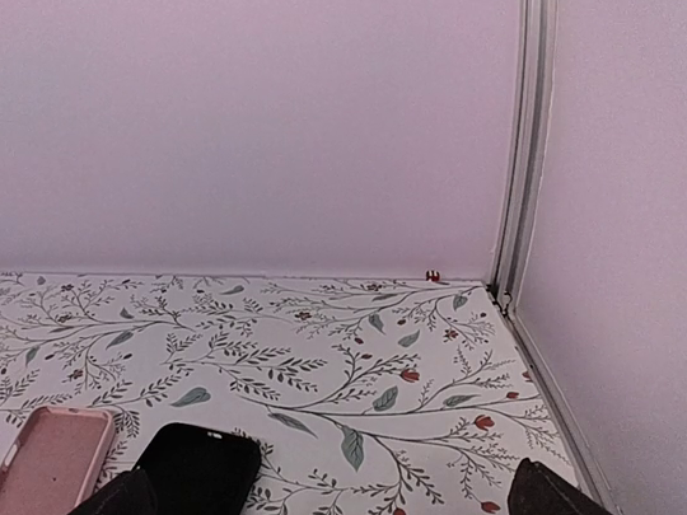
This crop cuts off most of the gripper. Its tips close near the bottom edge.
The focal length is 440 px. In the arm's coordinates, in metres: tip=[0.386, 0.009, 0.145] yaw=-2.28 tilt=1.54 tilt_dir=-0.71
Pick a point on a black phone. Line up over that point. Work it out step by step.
Black phone: at (195, 488)
Spot straight below the gripper: below the picture
Offset right in the picture ≈ -0.081 m
Offset up in the picture ≈ 0.093 m
Picture right, in the arm's axes = (cos(yaw), sin(yaw)) = (cos(-2.28), sin(-2.28)) = (-0.651, -0.759)
Picture up, in the arm's axes = (-sin(yaw), cos(yaw)) = (0.759, -0.651)
Move = offset right × picture right + offset up × picture up = -0.081 × (-0.651, -0.759) + 0.093 × (0.759, -0.651) = (0.123, 0.001) m
Goal = tip + move = (0.386, 0.009) + (0.123, 0.001) = (0.509, 0.010) m
Distance to move = √(0.123² + 0.001²) = 0.123 m
Lined up before the move (within 0.02 m)? 0.123 ≥ 0.02, so no
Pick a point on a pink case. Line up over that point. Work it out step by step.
Pink case: at (37, 474)
Spot straight below the gripper: below the picture
Offset right in the picture ≈ -0.197 m
Offset up in the picture ≈ 0.085 m
Picture right, in the arm's axes = (cos(yaw), sin(yaw)) = (cos(-2.28), sin(-2.28)) = (-0.651, -0.759)
Picture up, in the arm's axes = (-sin(yaw), cos(yaw)) = (0.759, -0.651)
Move = offset right × picture right + offset up × picture up = -0.197 × (-0.651, -0.759) + 0.085 × (0.759, -0.651) = (0.193, 0.094) m
Goal = tip + move = (0.386, 0.009) + (0.193, 0.094) = (0.579, 0.103) m
Distance to move = √(0.193² + 0.094²) = 0.215 m
Lined up before the move (within 0.02 m)? 0.215 ≥ 0.02, so no
